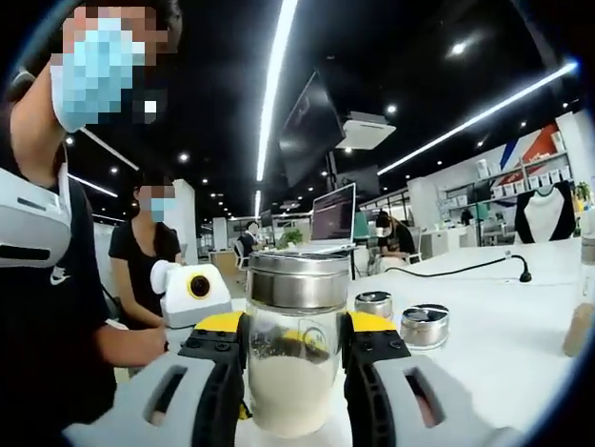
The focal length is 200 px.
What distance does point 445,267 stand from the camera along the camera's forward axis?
1.876 feet

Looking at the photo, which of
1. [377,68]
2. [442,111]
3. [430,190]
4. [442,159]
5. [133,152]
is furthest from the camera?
[430,190]

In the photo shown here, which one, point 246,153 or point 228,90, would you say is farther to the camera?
point 246,153

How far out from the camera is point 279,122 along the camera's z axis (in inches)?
128.72

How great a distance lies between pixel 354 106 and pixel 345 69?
86.1 cm

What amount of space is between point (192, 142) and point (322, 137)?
3.664 metres

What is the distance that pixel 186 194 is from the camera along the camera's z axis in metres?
4.702

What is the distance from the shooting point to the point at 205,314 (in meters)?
0.172

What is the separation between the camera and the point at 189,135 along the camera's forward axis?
3150mm

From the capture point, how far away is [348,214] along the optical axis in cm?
77.3

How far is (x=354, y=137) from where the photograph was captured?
3.105 m

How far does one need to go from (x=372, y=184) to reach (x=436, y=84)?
2.297 metres

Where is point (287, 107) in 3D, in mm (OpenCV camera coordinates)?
(-149, -1879, 2866)

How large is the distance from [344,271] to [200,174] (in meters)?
5.529

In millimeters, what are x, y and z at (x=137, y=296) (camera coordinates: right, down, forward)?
(-658, 305, 593)

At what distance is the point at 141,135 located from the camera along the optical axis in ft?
8.830

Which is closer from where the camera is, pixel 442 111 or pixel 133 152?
pixel 442 111

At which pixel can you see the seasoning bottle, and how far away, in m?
(297, 352), 0.079 m
